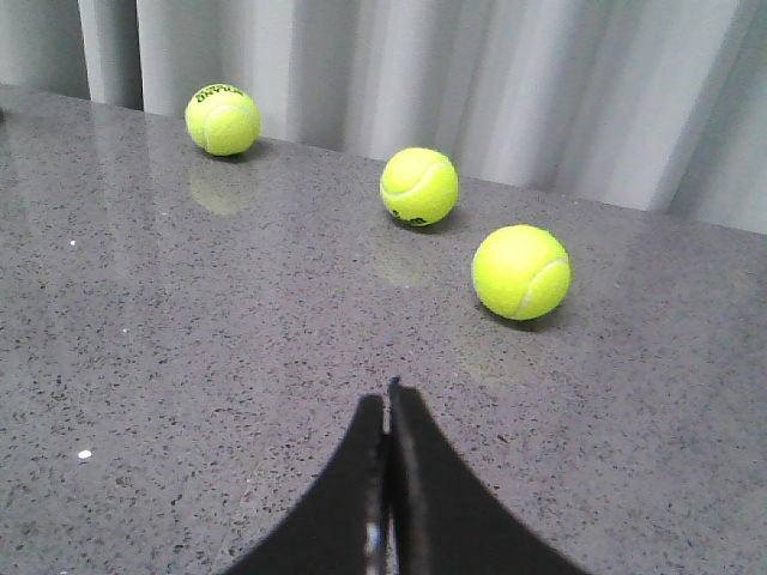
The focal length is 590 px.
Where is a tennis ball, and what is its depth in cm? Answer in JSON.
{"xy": [520, 266], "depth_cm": 39.1}
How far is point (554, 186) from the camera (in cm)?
66.2
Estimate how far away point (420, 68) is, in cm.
58.8
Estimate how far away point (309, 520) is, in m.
0.072
